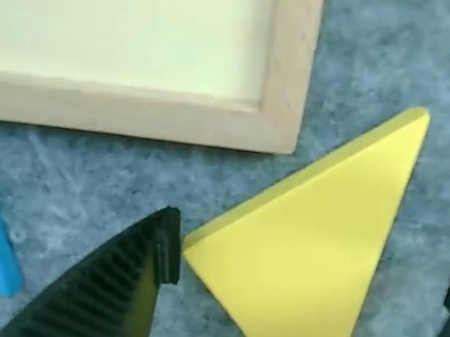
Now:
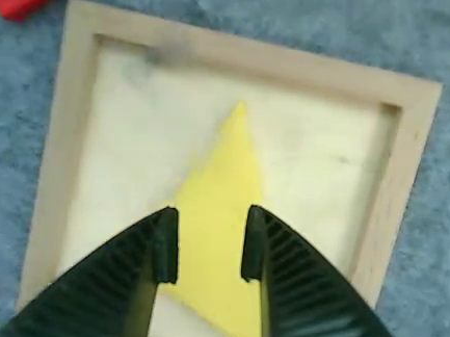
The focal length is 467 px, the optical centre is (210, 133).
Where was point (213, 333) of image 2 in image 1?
[102, 54]
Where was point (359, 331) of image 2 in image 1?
on the gripper
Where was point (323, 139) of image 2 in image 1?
out of view
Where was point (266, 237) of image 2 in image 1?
on the gripper
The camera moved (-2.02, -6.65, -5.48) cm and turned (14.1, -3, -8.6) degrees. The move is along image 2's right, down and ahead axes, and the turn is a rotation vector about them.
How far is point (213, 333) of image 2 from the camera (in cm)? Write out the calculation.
Same point in image 1: (102, 54)
Lens distortion: small
With the camera's turn undone = (102, 54) rotated by (-14.1, 3, 8.6) degrees = (133, 156)
Shift in y = 156 - 333 = -177 px
Pixels from centre = 156 - 133 = 23 px
Depth = (focal length * move down - pixels from centre * move ahead) / shift = (467 * (-6.65) - 23 * (-5.48)) / (-177) = (-3105.55 - (-126.04)) / (-177) = -2979.51 / (-177) = 16.8 cm
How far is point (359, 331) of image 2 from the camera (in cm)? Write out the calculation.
Same point in image 1: it moves with the camera, so can't triangulate
Estimated depth ~ 8.3 cm
